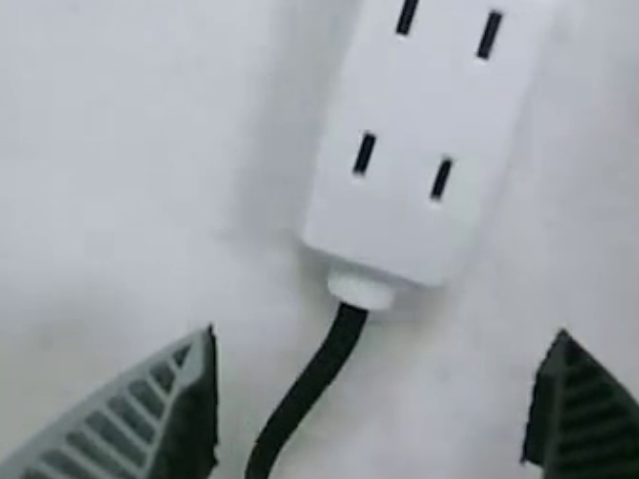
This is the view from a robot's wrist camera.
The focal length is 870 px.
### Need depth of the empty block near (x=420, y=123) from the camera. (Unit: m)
The depth is 0.132 m.

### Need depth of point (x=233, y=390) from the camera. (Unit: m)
The depth is 0.159 m.

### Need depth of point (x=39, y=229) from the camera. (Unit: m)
The depth is 0.149 m.

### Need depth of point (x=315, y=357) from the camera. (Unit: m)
The depth is 0.153 m.

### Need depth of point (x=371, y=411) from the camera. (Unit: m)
The depth is 0.160 m.

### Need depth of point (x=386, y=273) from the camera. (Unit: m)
The depth is 0.142 m.

